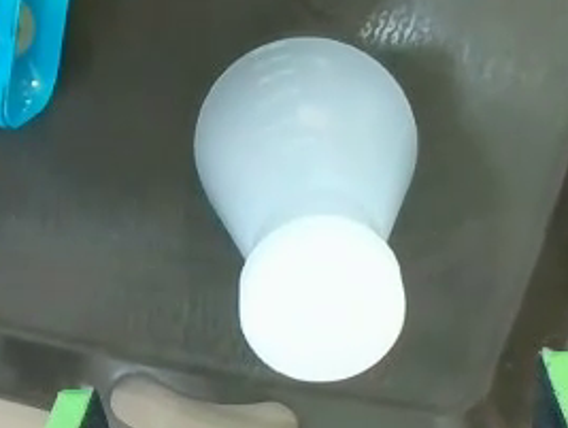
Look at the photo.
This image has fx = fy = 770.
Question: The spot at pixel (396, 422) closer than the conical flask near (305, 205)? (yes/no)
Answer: No

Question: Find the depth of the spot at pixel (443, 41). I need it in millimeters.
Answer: 287 millimeters

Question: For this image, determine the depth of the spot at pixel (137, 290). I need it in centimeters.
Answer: 32.7 centimeters

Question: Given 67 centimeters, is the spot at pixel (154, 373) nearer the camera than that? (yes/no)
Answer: Yes

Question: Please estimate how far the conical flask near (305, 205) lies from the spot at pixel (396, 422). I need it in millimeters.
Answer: 199 millimeters

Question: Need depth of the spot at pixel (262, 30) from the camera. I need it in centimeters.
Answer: 28.6 centimeters

